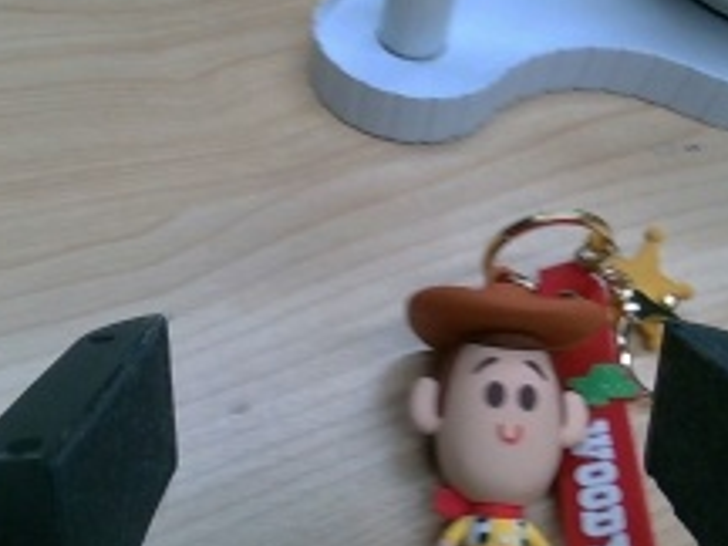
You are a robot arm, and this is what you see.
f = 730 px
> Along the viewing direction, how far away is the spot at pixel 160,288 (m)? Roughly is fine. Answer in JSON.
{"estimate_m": 0.22}
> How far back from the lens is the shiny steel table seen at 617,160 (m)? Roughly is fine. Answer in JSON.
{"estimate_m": null}
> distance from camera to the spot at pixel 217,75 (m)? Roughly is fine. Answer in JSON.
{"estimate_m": 0.27}
